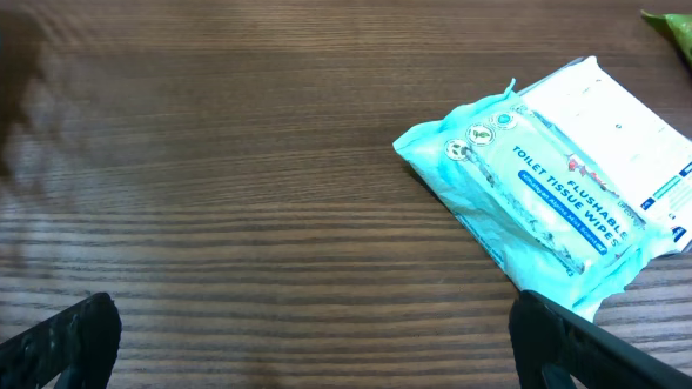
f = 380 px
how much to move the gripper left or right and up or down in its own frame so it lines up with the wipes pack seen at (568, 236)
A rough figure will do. right: 0.12 m, down: 0.03 m
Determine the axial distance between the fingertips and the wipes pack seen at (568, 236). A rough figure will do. 0.07 m
